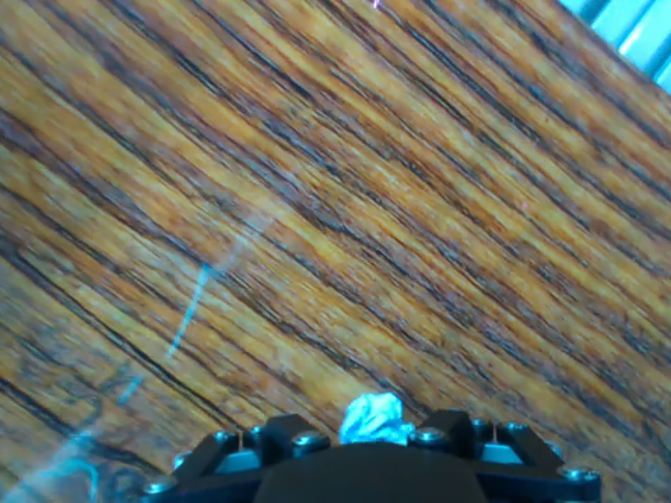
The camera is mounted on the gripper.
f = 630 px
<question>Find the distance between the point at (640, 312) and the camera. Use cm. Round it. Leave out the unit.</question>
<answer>29</answer>
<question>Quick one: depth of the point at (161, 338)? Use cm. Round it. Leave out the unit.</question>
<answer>27</answer>
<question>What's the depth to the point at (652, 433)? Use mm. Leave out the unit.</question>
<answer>293</answer>
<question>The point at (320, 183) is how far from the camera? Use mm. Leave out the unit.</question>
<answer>271</answer>
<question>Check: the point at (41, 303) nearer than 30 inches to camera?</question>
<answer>yes</answer>
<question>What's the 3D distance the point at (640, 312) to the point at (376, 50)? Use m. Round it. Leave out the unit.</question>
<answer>0.17</answer>
